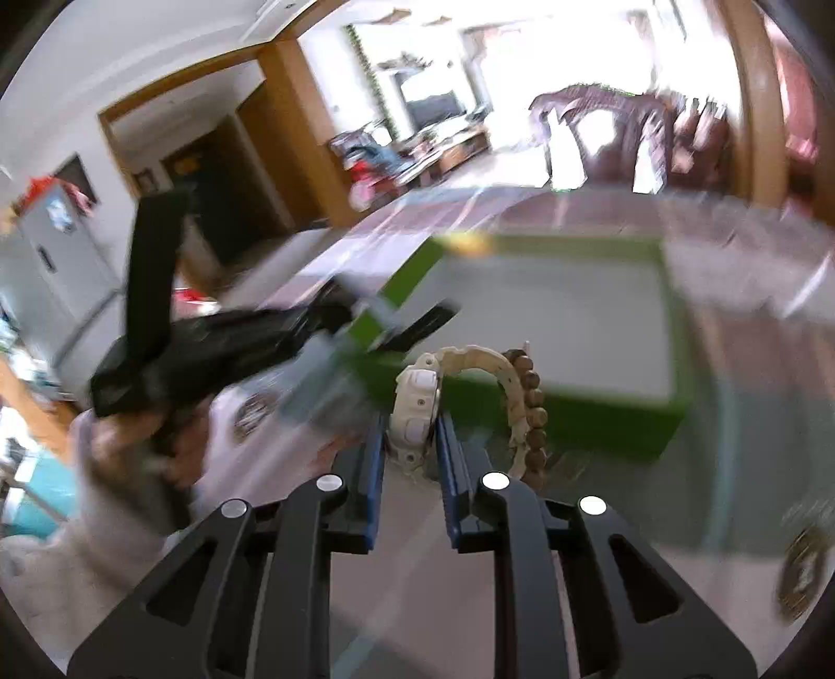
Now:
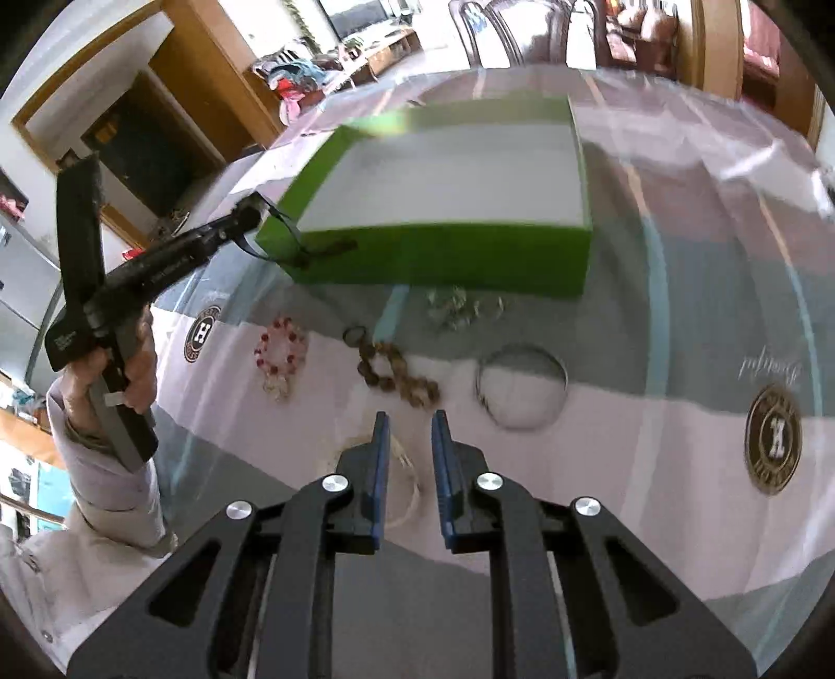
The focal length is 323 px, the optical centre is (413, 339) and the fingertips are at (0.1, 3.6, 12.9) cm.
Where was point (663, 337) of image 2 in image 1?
[724, 497]
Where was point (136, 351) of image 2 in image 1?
[191, 427]
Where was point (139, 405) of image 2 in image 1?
[181, 481]
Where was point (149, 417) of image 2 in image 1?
[188, 495]
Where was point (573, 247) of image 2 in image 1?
[661, 424]
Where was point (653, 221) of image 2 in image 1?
[728, 375]
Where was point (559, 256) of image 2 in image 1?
[644, 429]
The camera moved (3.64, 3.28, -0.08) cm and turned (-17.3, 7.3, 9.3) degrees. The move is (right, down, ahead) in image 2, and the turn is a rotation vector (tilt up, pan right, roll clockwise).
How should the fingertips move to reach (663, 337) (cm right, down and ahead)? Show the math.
In image 1: (724, 497)
Lens distortion: too large to triangulate
Depth by eye ≈ 17.3 cm
Right of the camera ≈ 17.3 cm
Down from the camera ≈ -0.1 cm
Offset = (right, down, depth) − fingertips = (17.3, -0.1, 17.3) − (0.1, 3.6, 12.9) = (17.2, -3.7, 4.4) cm
Between the fingers? no
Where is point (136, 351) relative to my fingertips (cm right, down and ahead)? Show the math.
In image 1: (191, 427)
Lens distortion: too large to triangulate
Depth by eye ≈ 13.6 cm
Right of the camera ≈ -16.2 cm
Down from the camera ≈ 0.7 cm
Offset = (right, down, depth) − fingertips = (-16.2, 0.7, 13.6) − (0.1, 3.6, 12.9) = (-16.3, -2.9, 0.7) cm
Between the fingers? no
